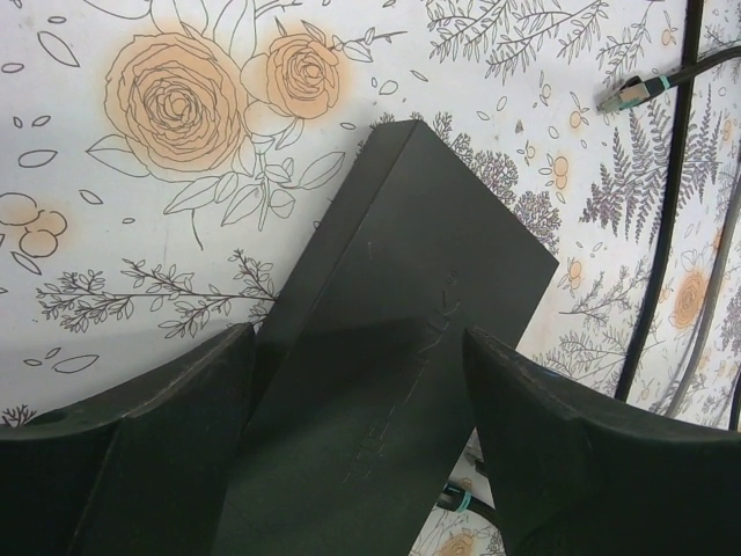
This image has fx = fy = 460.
[request] Splitting the photo down the middle, which half would be safe to throw away if the loose teal-tipped plug at (625, 93) is needed, left or right?
[reply] Left.
[request] After turning this image 90 degrees to the left, is the loose teal-tipped plug at (625, 93) in the top or bottom half?
[reply] Top.
